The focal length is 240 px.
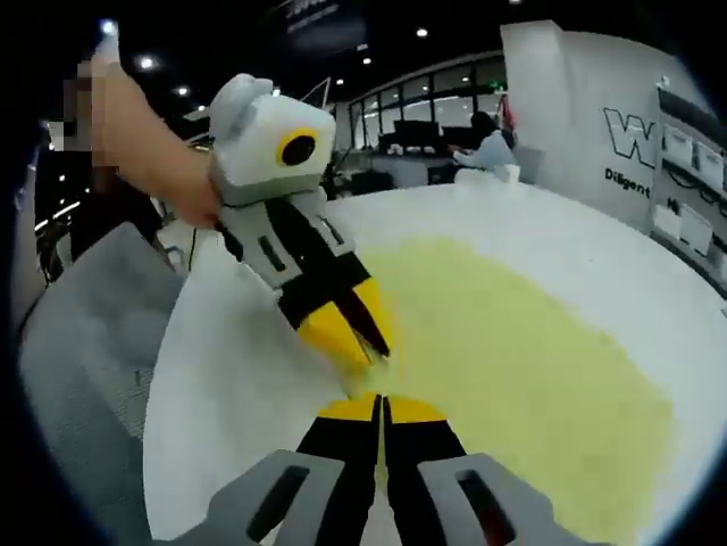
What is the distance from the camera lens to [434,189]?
652 mm

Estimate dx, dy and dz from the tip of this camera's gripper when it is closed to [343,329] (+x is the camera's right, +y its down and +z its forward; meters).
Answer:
(-0.030, -0.030, 0.008)

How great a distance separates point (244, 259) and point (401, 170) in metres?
2.387

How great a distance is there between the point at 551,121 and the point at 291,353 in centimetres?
266.2

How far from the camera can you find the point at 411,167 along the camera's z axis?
2.070 m

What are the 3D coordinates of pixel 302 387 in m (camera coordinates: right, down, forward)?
(-0.052, 0.072, 0.152)

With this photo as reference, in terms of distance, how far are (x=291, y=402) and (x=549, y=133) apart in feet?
8.760

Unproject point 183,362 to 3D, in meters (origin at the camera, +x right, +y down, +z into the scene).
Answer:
(-0.187, 0.075, 0.168)

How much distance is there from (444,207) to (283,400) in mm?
475

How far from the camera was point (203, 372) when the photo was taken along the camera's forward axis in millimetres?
159

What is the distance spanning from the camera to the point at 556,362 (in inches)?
5.66

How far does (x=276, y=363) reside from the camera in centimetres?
17.1

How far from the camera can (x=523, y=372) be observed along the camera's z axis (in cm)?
14.4

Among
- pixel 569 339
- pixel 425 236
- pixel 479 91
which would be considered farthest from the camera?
pixel 479 91

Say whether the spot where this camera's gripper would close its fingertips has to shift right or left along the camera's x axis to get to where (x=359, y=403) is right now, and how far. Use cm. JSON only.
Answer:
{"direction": "left", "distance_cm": 1.9}

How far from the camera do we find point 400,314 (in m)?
0.211

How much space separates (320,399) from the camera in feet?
0.472

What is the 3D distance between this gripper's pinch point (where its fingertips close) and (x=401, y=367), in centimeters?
3.6

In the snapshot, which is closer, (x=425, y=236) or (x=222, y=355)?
(x=222, y=355)

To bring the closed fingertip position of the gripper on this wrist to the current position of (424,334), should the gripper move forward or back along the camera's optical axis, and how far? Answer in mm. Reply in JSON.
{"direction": "forward", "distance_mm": 60}

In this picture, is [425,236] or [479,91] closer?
[425,236]

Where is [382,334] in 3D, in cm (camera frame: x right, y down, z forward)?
(0.4, 3.1, 14.9)

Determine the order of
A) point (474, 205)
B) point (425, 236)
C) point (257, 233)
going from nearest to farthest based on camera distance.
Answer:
point (257, 233)
point (425, 236)
point (474, 205)

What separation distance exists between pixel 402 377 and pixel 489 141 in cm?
211.0

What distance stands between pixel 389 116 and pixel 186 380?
586.6 cm

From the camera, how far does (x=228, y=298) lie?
9.93 inches

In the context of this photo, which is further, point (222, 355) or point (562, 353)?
point (222, 355)
